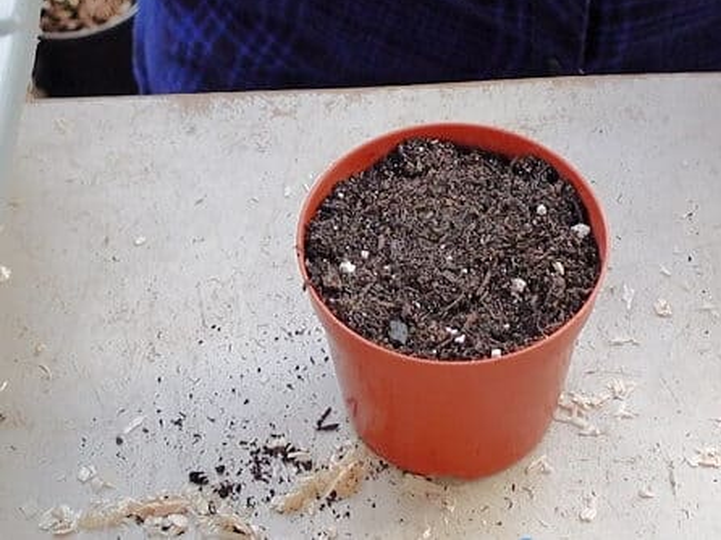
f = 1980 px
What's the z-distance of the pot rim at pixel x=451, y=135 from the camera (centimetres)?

about 82.8 centimetres

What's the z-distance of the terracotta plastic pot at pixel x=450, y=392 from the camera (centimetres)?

about 76.2 centimetres

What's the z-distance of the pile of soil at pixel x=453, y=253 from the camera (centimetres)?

about 78.4 centimetres

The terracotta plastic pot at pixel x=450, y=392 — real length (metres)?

about 0.139 metres

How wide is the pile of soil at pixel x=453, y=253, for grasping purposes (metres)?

about 0.115 metres

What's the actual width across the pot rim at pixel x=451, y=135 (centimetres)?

about 12.8 centimetres

